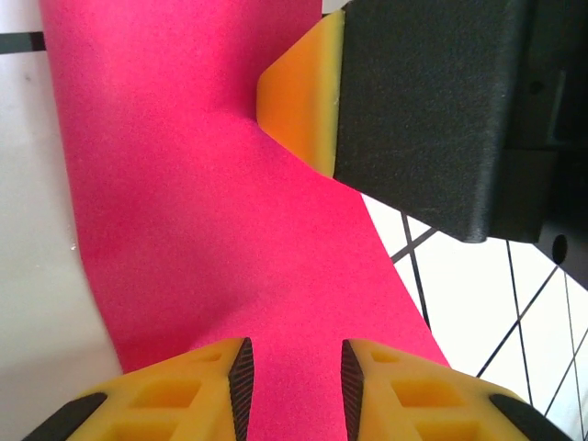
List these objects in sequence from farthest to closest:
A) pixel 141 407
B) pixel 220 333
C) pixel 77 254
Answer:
1. pixel 220 333
2. pixel 77 254
3. pixel 141 407

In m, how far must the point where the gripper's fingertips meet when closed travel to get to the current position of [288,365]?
0.034

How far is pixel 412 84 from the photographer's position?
71 mm

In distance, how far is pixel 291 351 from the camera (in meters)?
0.125

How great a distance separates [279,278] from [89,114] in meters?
0.072

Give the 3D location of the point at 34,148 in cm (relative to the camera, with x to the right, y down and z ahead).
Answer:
(-5.7, -1.6, 7.9)

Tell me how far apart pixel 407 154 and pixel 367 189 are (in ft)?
0.037

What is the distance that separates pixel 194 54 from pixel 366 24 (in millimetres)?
51

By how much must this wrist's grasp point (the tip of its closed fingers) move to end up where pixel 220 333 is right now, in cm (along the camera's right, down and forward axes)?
(-2.3, -0.1, 1.4)

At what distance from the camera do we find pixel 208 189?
0.342ft

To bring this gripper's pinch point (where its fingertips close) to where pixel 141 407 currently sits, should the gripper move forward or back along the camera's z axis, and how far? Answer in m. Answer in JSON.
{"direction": "back", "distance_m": 0.032}

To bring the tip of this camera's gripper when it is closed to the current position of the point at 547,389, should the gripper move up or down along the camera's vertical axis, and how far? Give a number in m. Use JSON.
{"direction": "down", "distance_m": 0.098}

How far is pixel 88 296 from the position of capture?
0.284 feet

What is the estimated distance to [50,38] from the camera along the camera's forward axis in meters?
0.080

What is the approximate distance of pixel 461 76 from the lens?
6.7 centimetres

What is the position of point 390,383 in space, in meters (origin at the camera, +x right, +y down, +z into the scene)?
(0.019, 0.030, 0.068)

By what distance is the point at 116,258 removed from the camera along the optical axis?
9.0 centimetres

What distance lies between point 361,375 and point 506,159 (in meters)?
0.052

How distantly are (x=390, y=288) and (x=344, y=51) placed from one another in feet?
0.360

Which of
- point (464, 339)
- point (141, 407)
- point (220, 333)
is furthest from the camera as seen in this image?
point (464, 339)

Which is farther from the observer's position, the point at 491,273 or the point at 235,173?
the point at 491,273

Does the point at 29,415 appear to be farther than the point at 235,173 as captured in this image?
No

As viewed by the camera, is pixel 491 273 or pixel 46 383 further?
pixel 491 273

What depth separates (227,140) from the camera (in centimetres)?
10.7

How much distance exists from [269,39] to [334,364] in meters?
0.117

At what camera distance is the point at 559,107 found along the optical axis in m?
0.069

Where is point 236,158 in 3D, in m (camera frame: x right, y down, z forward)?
(-0.017, -0.019, 0.109)
